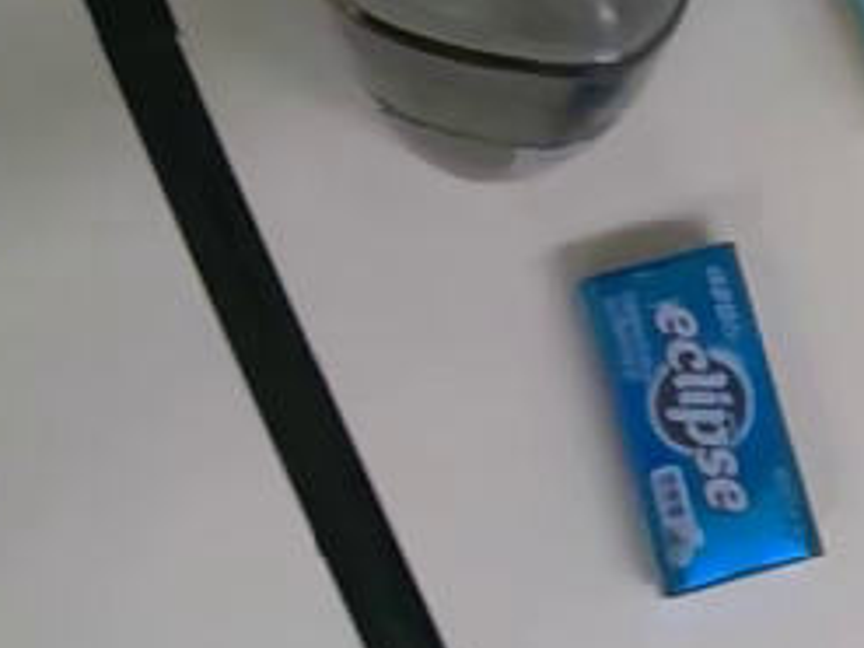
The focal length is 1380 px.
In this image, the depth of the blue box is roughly 0.327 m.
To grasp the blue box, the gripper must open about 0.038 m.
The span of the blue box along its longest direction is 0.075 m.
